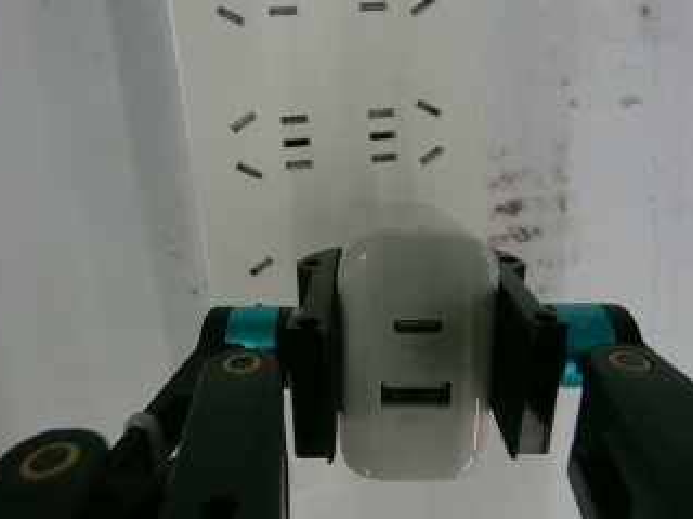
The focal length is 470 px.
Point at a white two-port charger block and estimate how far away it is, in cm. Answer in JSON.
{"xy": [419, 267], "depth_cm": 8.6}
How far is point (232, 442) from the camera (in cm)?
5.6
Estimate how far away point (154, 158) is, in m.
0.159
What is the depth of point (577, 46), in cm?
17.0
